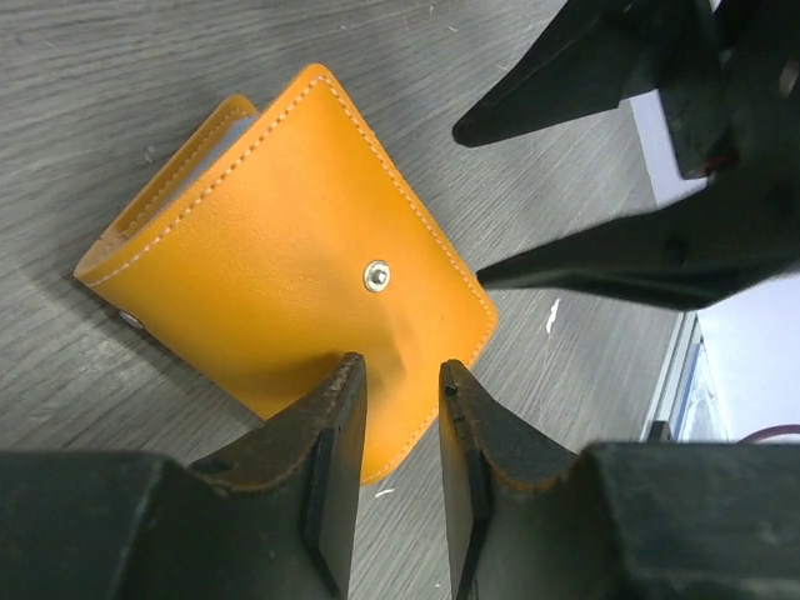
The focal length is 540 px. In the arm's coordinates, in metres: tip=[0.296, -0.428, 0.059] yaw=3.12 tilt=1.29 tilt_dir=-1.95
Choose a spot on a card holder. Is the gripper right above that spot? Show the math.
Card holder: at (278, 261)
Going straight down, the gripper lands at: (385, 369)
Error right in the picture ~ -0.039 m
Error up in the picture ~ 0.021 m
Picture right, in the arm's axes = (cos(yaw), sin(yaw)) = (cos(3.12), sin(3.12)) = (-1.000, 0.022)
Picture up, in the arm's axes = (-sin(yaw), cos(yaw)) = (-0.022, -1.000)
Move = error right * picture right + error up * picture up = -0.039 * (-1.000, 0.022) + 0.021 * (-0.022, -1.000) = (0.039, -0.022) m
New position = tip + move = (0.296, -0.428) + (0.039, -0.022) = (0.335, -0.450) m
Length of the move = sqrt(0.039**2 + (-0.022)**2) = 0.045 m
Lined up (within 0.02 m)? 0.045 >= 0.02, so no
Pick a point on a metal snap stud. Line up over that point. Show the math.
Metal snap stud: at (376, 271)
Going straight down, the gripper lands at: (385, 369)
Error right in the picture ~ -0.013 m
Error up in the picture ~ 0.024 m
Picture right, in the arm's axes = (cos(yaw), sin(yaw)) = (cos(3.12), sin(3.12)) = (-1.000, 0.022)
Picture up, in the arm's axes = (-sin(yaw), cos(yaw)) = (-0.022, -1.000)
Move = error right * picture right + error up * picture up = -0.013 * (-1.000, 0.022) + 0.024 * (-0.022, -1.000) = (0.012, -0.024) m
New position = tip + move = (0.296, -0.428) + (0.012, -0.024) = (0.308, -0.452) m
Length of the move = sqrt(0.012**2 + (-0.024)**2) = 0.027 m
Lined up to begin with (within 0.02 m)? 0.027 >= 0.02, so no
